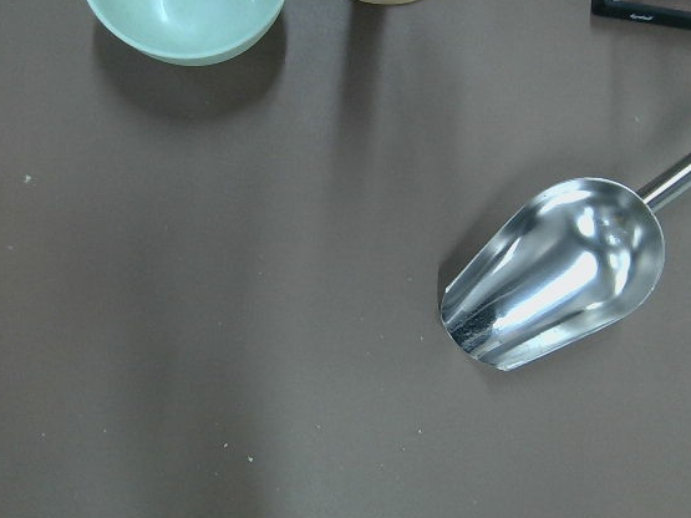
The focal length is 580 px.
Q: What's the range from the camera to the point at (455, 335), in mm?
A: Around 397 mm
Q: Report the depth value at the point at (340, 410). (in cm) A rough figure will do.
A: Around 40 cm
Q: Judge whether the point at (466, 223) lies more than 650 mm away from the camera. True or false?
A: False
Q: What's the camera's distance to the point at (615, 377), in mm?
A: Around 412 mm
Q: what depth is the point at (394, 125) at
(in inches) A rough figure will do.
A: Around 16 in
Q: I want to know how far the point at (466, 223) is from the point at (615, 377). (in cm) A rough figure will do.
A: Around 15 cm
